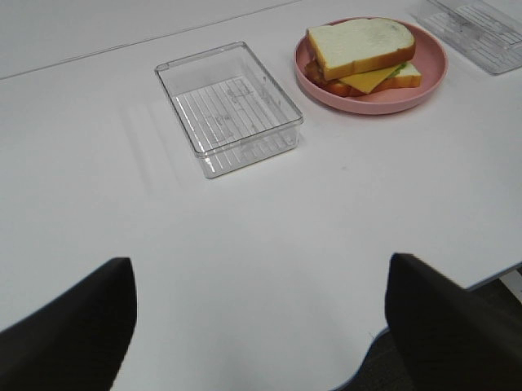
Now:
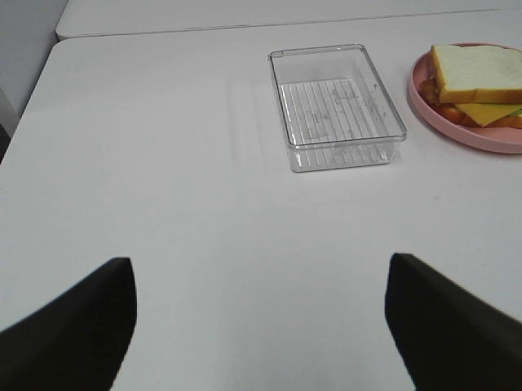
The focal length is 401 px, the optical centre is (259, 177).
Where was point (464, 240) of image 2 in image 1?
[376, 200]
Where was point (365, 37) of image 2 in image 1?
[246, 33]
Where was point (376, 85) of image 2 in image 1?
[265, 77]
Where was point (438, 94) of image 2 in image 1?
[322, 73]
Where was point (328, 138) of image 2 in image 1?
[234, 138]
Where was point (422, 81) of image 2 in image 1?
[307, 64]
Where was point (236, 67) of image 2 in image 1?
[125, 88]
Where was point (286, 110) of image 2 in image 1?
[187, 120]
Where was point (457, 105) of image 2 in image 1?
[341, 79]
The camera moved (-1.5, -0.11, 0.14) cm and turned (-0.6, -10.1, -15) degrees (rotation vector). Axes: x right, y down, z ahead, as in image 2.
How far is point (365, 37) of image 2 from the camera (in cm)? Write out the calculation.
Same point in image 1: (246, 33)
Lens distortion: small
With the camera's turn undone = (246, 33) rotated by (0.6, 10.1, 15) degrees = (356, 37)
Disparity in x = 356 − 365 = -9 px, too small to triangulate
Estimated depth ≈ 66.8 cm
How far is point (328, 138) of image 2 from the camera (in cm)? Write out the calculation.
Same point in image 1: (234, 138)
Lens distortion: small
With the camera's turn undone = (234, 138) rotated by (0.6, 10.1, 15) degrees = (316, 138)
Disparity in x = 316 − 328 = -12 px
Pixels from centre = 316 − 259 = 57 px
Depth = (focal length × move right − pixels from centre × move ahead) / disparity = (401 × (-1.5) − 57 × 0.14) / (-12) = (-601.5 − 7.98) / (-12) = -609.48 / (-12) = 50.8 cm
